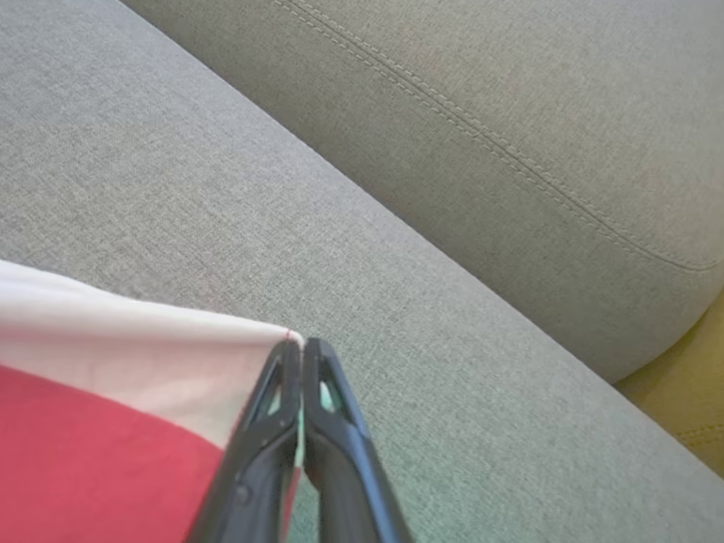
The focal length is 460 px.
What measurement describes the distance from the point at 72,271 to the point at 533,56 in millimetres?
320

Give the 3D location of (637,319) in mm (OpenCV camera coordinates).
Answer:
(190, 35, 347)

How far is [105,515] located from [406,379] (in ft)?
0.331

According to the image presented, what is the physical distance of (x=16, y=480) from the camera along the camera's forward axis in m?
0.094

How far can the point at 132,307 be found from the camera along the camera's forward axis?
0.123 metres

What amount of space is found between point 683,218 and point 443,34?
7.88 inches

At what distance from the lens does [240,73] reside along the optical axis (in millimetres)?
340

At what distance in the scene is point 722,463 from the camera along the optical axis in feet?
1.057

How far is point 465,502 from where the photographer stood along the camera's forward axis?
143 millimetres

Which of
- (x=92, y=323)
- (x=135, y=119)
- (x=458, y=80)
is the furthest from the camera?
(x=458, y=80)

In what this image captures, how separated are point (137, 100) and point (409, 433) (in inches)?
6.64

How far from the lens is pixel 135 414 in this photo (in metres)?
0.116

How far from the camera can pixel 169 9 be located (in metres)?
0.338

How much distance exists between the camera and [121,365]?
11.9 cm

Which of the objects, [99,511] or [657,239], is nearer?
[99,511]

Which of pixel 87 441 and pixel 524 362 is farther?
pixel 524 362

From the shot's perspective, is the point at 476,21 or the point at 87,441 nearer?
the point at 87,441

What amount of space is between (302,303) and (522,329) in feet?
0.343

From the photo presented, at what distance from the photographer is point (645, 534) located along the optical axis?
16.8 cm

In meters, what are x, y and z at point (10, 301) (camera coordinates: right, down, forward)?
(-0.093, 0.007, 0.110)

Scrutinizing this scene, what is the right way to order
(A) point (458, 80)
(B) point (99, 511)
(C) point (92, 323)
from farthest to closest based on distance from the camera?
1. (A) point (458, 80)
2. (C) point (92, 323)
3. (B) point (99, 511)

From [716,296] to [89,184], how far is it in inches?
15.79

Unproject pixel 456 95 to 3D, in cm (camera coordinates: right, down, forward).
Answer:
(5.9, -11.2, 31.8)
